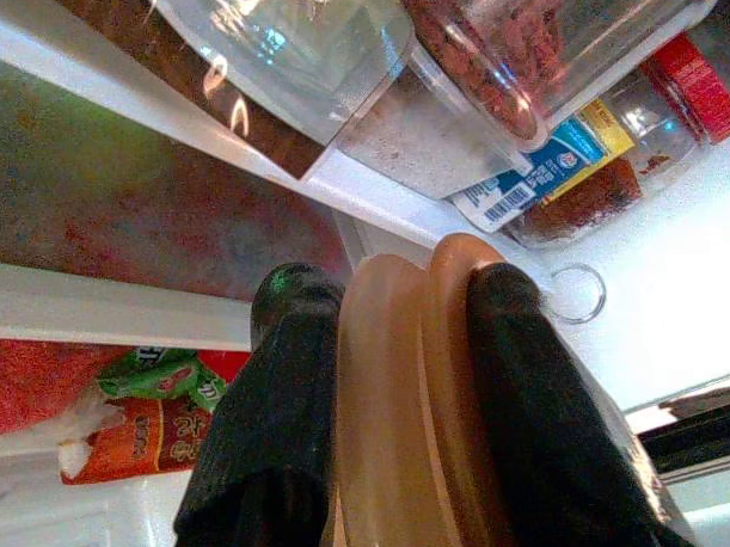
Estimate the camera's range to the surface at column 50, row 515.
From the lens, the surface at column 50, row 515 is about 53.9 cm away.
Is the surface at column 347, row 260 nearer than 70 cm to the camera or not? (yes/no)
Yes.
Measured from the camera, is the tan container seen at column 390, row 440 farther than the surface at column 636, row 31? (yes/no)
No.
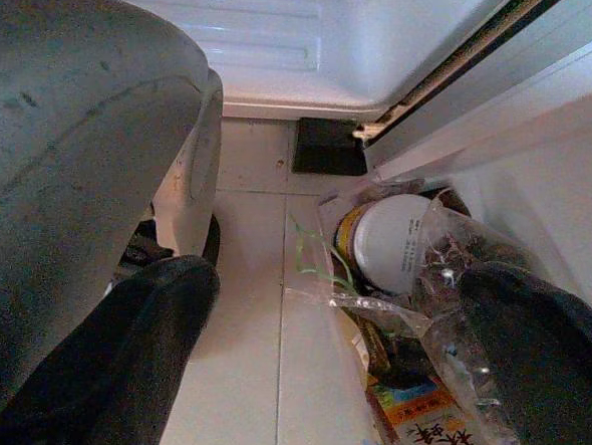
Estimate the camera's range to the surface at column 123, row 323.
From the lens, the surface at column 123, row 323 is about 6.6 cm away.
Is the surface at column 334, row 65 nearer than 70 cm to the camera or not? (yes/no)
Yes.
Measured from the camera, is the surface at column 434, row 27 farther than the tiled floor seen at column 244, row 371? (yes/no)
No.
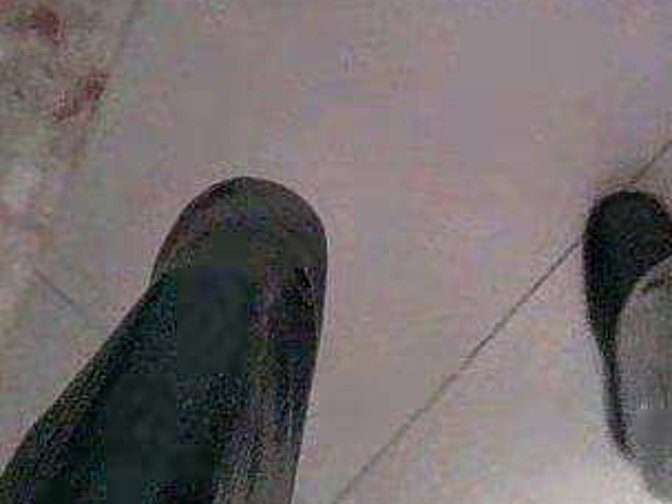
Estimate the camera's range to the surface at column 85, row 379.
From the lens, the surface at column 85, row 379 is about 7.1 cm away.
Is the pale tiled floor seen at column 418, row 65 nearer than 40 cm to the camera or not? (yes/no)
No.
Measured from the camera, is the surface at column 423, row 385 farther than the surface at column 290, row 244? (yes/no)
Yes.
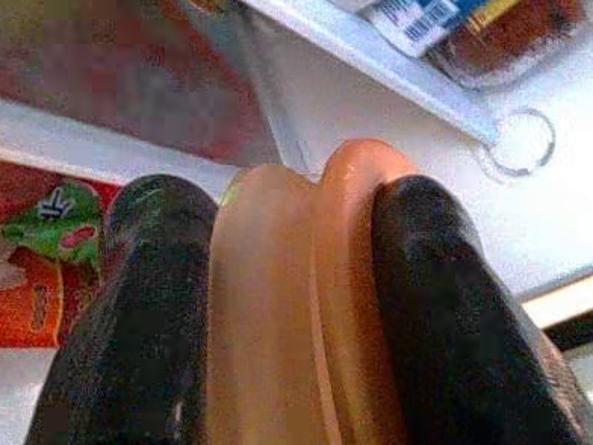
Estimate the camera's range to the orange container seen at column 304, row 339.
From the lens, the orange container seen at column 304, row 339 is about 7.4 cm away.
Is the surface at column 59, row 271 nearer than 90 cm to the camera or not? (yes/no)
Yes.
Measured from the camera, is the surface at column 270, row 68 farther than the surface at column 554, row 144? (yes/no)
Yes.
